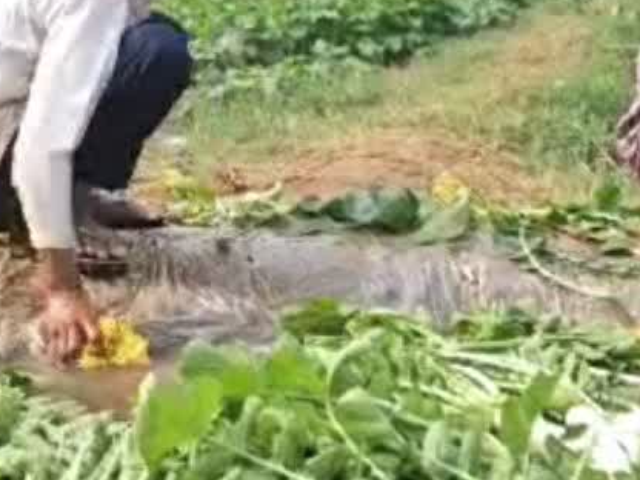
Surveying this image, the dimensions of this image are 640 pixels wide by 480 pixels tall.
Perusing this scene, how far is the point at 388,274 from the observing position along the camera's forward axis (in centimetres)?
533

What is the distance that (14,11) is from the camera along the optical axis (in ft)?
16.1

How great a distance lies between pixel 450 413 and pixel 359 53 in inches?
505

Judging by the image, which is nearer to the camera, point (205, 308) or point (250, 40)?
point (205, 308)

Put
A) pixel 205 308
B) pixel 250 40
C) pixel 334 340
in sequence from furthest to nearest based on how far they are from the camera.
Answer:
1. pixel 250 40
2. pixel 205 308
3. pixel 334 340

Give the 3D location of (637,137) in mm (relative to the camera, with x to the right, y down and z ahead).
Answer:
(789, -255, 5427)

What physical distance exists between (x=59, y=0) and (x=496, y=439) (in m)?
2.01

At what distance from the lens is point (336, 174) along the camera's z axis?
7.61 meters

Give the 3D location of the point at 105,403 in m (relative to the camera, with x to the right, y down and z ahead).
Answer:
(-0.43, 0.33, 4.47)

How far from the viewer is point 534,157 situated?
27.3 ft

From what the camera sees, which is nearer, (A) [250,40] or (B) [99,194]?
(B) [99,194]

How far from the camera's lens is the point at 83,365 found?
4.70 meters

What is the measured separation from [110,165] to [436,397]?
6.99ft

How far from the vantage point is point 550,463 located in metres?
3.05

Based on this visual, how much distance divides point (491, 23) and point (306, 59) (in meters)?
5.80

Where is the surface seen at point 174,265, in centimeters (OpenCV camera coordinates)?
(-34, 6, 521)

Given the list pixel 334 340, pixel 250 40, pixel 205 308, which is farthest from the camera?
pixel 250 40

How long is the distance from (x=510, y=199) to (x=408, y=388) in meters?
4.01

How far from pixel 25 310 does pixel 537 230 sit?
138 centimetres

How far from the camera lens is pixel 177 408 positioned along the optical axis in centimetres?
293

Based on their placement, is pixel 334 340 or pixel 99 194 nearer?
pixel 334 340

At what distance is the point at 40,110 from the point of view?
15.3 ft

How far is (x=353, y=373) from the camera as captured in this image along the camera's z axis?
3216mm
